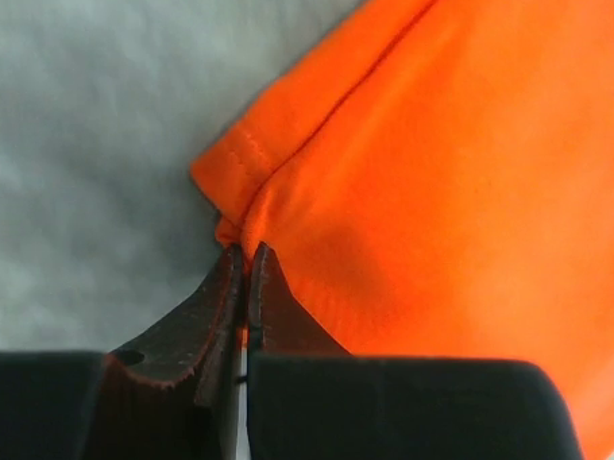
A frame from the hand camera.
Find which of point <292, 232> and point <215, 362> lies farther from the camera. Format: JSON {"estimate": "point <292, 232>"}
Estimate depth: point <374, 221>. I need it in m. Format: JSON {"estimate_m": 0.163}
Which one is closer to the lens, point <371, 188> or point <504, 285>, in this image? Format: JSON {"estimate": "point <371, 188>"}
How far away from the viewer does point <159, 294> sit, in m? Format: JSON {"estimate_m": 0.147}
Distance, point <374, 221> to point <269, 19>, in m? Format: JSON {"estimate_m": 0.067}
From where this photo was taken, how far away is point <269, 19>, in m? Format: JSON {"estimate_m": 0.130}
